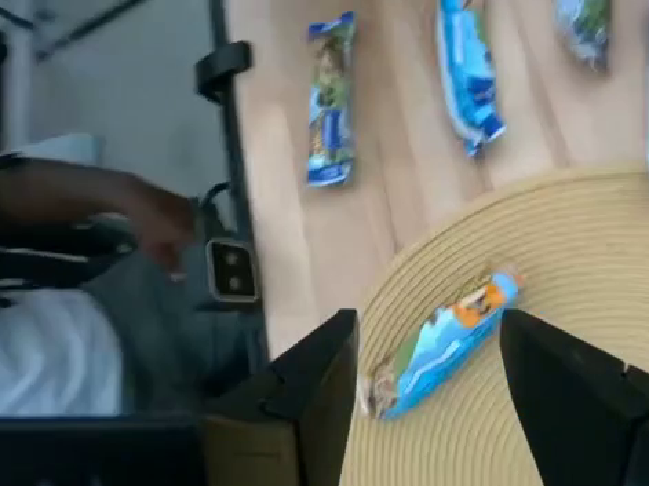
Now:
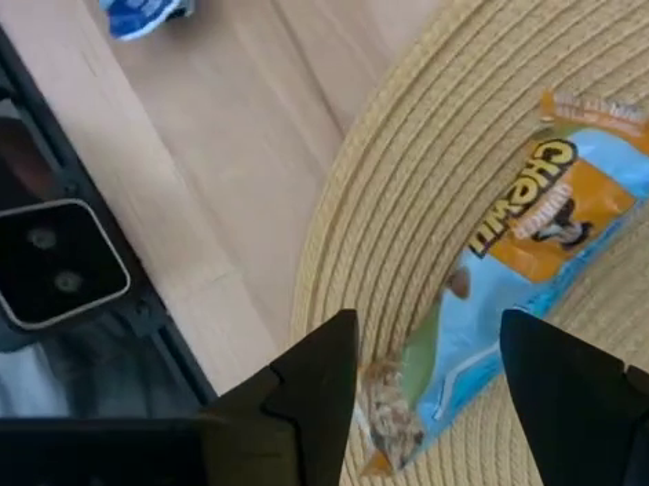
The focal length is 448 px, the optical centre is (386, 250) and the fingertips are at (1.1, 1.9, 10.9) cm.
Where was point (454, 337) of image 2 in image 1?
[423, 347]
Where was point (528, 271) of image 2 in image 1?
[462, 321]
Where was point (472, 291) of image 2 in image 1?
[437, 325]
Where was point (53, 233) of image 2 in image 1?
[234, 258]
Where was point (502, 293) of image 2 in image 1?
[448, 330]
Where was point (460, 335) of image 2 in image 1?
[427, 347]
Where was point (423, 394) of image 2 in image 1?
[402, 375]
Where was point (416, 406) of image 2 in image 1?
[397, 381]
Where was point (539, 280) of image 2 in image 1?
[467, 327]
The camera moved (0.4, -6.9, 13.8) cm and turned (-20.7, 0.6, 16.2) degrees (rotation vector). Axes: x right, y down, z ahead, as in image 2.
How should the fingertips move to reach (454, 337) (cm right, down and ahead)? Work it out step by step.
Same point in image 1: (423, 347)
Lens distortion: small
Without the rotation = (423, 347) rotated by (20.7, -0.6, -16.2) degrees = (421, 172)
Parallax in y = 172 - 337 = -165 px
Pixels from centre = 172 - 250 = -78 px
Depth = (focal length * move down - pixels from centre * move ahead) / parallax = (448 * (-6.9) - (-78) * 13.8) / (-165) = (-3091.2 - (-1076.4)) / (-165) = -2014.8 / (-165) = 12.2 cm
Right of the camera = (x - centre x) * depth / focal length = (454 - 386) * 12.2 / 448 = 1.9 cm
Down from the camera = (y - centre y) * depth / focal length = (337 - 250) * 12.2 / 448 = 2.4 cm
Offset = (right, down, depth) - fingertips = (1.9, 2.4, 12.2) - (1.1, 1.9, 10.9) = (0.8, 0.5, 1.3) cm
If I closed now, would that point be between the fingertips? maybe
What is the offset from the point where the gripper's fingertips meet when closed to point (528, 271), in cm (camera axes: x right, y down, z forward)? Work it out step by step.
Same point in image 1: (462, 321)
Lens distortion: small
Without the rotation = (462, 321) rotated by (20.7, -0.6, -16.2) degrees = (452, 135)
Parallax in y = 135 - 271 = -136 px
Pixels from centre = 135 - 250 = -115 px
Depth = (focal length * move down - pixels from centre * move ahead) / parallax = (448 * (-6.9) - (-115) * 13.8) / (-136) = (-3091.2 - (-1587)) / (-136) = -1504.2 / (-136) = 11.1 cm
Right of the camera = (x - centre x) * depth / focal length = (528 - 386) * 11.1 / 448 = 3.5 cm
Down from the camera = (y - centre y) * depth / focal length = (271 - 250) * 11.1 / 448 = 0.5 cm
Offset = (right, down, depth) - fingertips = (3.5, 0.5, 11.1) - (1.1, 1.9, 10.9) = (2.4, -1.4, 0.2) cm
If I closed now, would that point be between the fingertips? maybe
